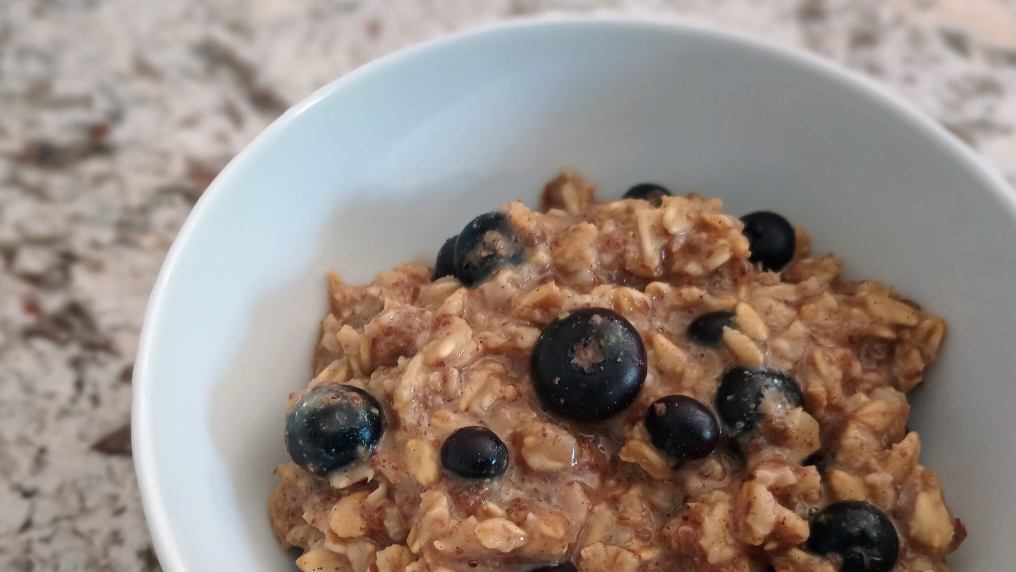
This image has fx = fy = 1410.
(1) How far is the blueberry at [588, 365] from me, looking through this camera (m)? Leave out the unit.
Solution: 0.188
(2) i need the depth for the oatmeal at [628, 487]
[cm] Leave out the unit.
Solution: 19.4
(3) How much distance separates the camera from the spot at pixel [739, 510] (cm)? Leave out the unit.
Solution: 18.7
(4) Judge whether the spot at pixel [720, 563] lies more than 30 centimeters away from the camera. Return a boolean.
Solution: false
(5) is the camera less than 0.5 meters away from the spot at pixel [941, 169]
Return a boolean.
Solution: true
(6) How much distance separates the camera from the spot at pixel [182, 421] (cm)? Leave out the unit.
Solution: 19.5
